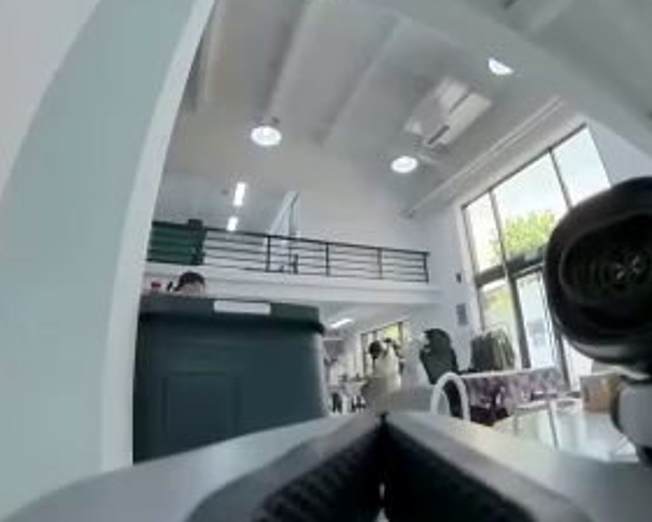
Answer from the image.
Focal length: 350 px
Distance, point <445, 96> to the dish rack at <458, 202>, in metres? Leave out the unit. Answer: not found
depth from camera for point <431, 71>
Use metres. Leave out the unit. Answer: 4.69
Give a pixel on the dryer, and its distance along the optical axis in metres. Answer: <643, 269>, 0.09 meters
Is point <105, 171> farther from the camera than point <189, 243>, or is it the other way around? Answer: point <189, 243>
